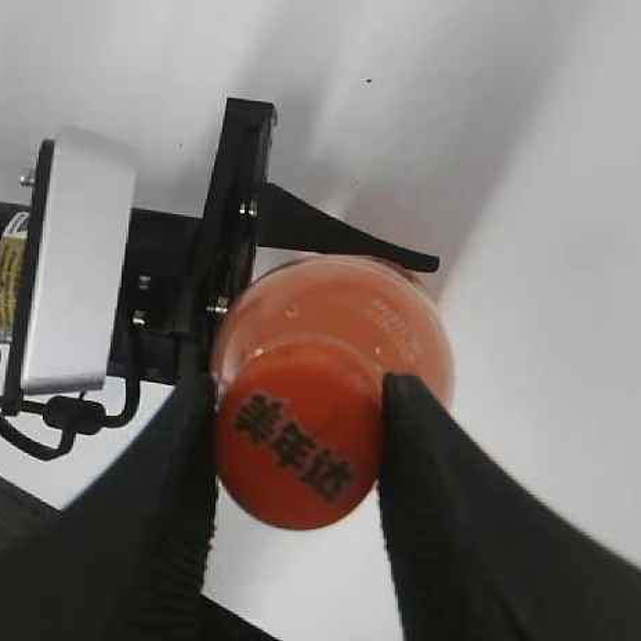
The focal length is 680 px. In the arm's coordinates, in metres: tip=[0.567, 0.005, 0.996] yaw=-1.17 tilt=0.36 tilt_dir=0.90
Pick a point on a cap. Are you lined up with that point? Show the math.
Cap: pixel (299, 449)
Where the gripper would land: (302, 425)
Gap right in the picture ≈ 0.002 m
Gap up in the picture ≈ 0.000 m
Picture right, in the arm's axes = (cos(yaw), sin(yaw)) = (cos(-1.17), sin(-1.17)) = (0.390, -0.921)
Picture up, in the arm's axes = (-sin(yaw), cos(yaw)) = (0.921, 0.390)
Move = gap right × picture right + gap up × picture up = 0.002 × (0.390, -0.921) + 0.000 × (0.921, 0.390) = (0.001, -0.002) m
New position = tip + move = (0.567, 0.005) + (0.001, -0.002) = (0.568, 0.003) m
Length of the move = √(0.001² + (-0.002)²) = 0.002 m
Lined up (within 0.02 m)? 0.002 < 0.02, so yes
